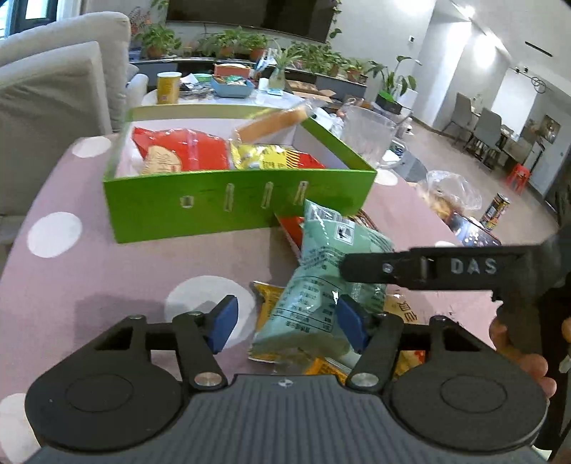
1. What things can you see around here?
There's a black gripper, a table with a spotted cloth, a green box, several snack packets, a pale sofa, potted plants, a dark screen and some chairs.
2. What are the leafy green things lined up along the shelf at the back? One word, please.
Plants
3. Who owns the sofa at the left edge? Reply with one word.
Unknown
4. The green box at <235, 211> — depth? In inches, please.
That's 9.7in.
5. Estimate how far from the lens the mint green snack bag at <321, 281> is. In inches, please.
The mint green snack bag at <321, 281> sits about 6.2in away.
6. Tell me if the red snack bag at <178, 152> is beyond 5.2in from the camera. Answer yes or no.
Yes.
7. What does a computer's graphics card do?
It handles the calculations needed to draw images and video on the screen.
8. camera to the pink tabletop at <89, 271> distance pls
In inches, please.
Depth: 7.3in.
